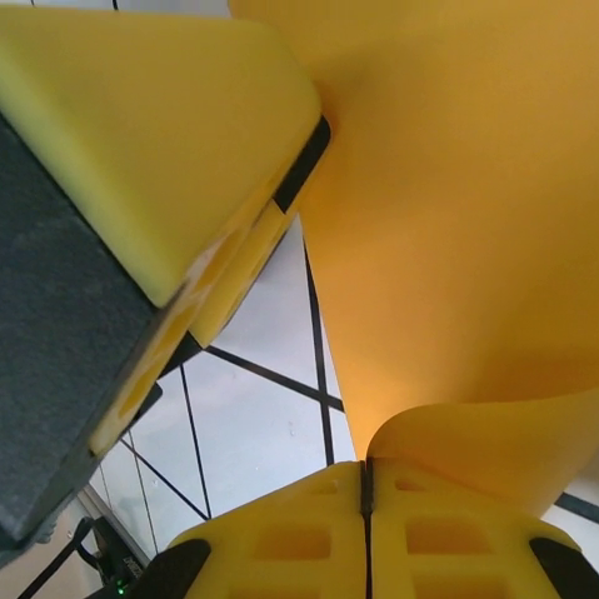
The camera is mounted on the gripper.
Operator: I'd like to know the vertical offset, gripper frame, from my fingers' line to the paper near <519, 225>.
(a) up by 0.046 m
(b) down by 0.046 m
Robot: a
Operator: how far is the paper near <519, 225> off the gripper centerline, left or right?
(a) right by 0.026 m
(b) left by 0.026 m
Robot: a
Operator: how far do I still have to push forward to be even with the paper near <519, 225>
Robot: 0.016 m.
